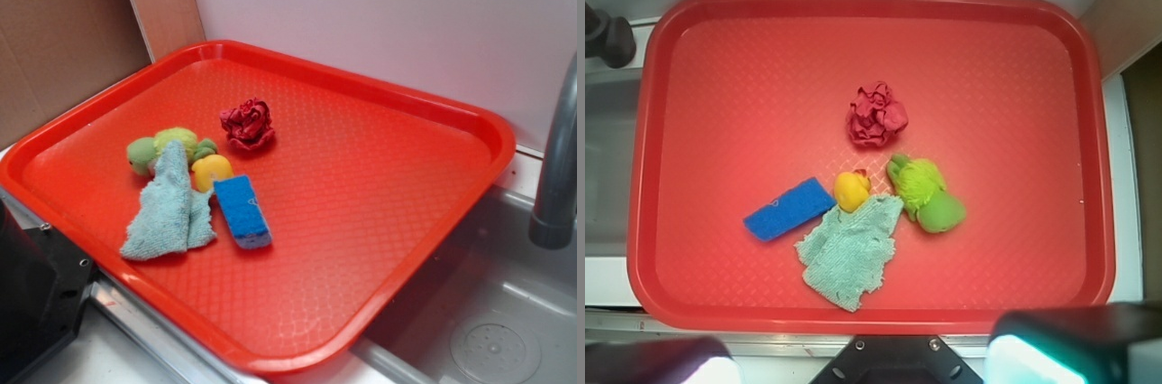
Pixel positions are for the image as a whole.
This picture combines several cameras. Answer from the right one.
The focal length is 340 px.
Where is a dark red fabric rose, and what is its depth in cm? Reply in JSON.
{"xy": [876, 114], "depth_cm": 26.1}
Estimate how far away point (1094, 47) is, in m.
0.29
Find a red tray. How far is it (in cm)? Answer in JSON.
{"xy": [1016, 197], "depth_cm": 29.3}
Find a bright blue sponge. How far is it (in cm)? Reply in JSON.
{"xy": [790, 209], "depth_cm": 26.6}
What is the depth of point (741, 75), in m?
0.29
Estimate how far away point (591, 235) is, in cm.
28.5
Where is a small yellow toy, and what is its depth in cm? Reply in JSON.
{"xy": [852, 191], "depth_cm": 25.9}
